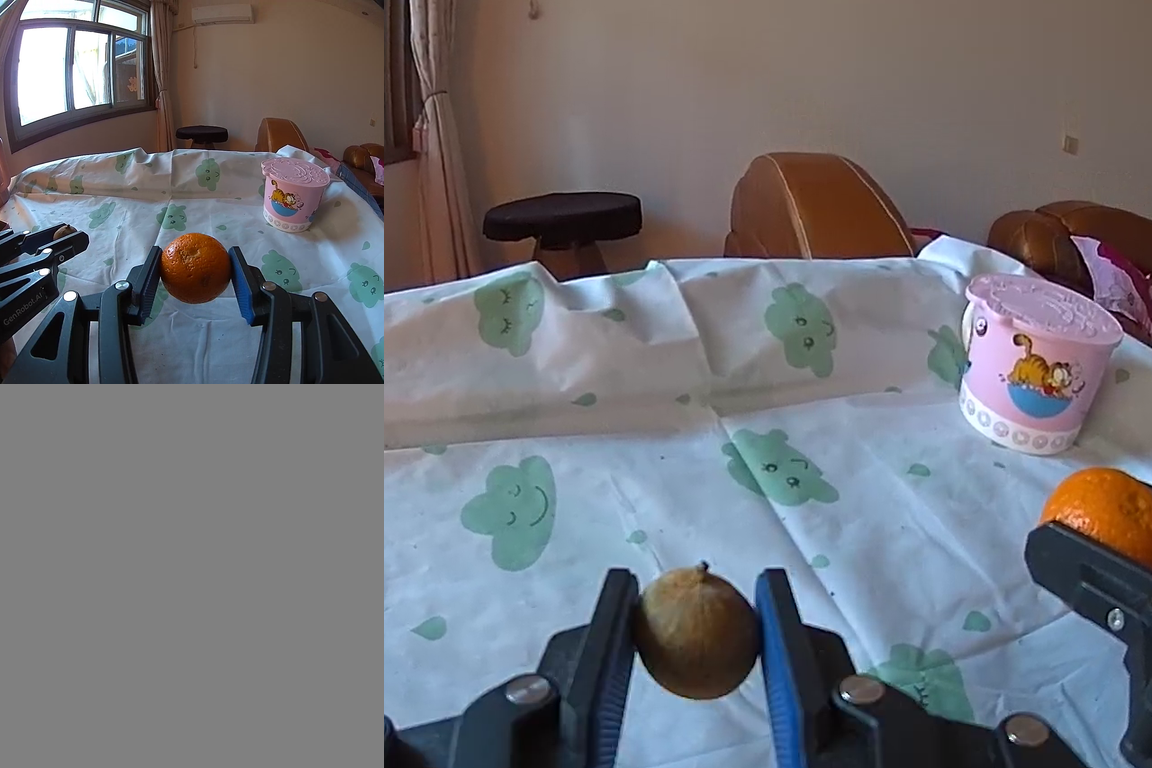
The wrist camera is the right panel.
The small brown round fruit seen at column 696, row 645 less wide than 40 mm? yes
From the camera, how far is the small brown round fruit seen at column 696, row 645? It's 0.101 m away.
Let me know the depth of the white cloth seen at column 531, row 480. That's 0.251 m.
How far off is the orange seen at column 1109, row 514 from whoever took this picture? That's 0.114 m.
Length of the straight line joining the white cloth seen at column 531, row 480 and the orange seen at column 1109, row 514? 0.231 m
